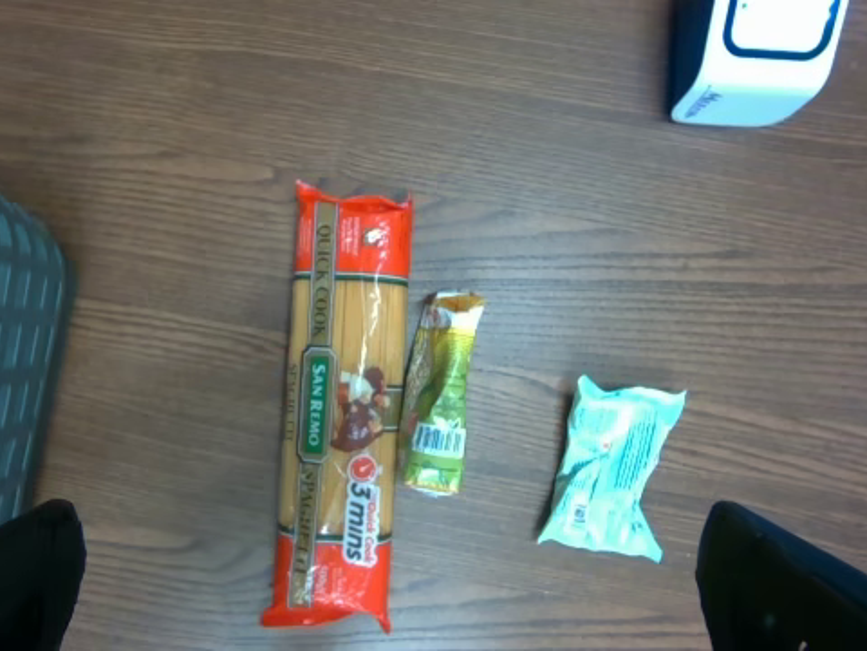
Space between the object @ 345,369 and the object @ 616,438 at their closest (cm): 10.7
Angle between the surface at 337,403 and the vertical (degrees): 82
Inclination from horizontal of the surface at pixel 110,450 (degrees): 0
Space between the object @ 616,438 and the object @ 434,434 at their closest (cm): 7.4
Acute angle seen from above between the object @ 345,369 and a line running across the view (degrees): 86
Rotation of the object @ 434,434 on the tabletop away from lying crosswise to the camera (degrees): 83
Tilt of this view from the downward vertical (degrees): 7
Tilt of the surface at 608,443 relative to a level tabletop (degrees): 7
